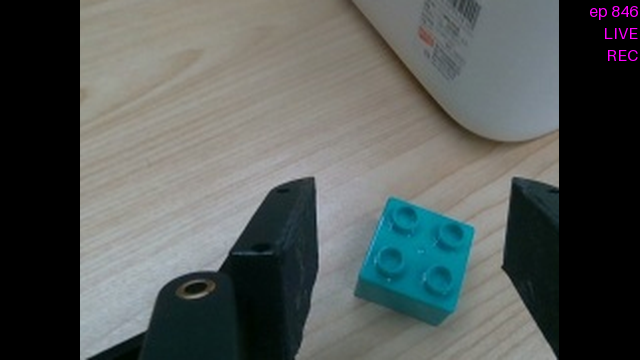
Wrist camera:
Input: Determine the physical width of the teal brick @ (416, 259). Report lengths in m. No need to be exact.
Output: 0.03 m.
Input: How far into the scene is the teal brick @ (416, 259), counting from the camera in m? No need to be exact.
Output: 0.14 m.
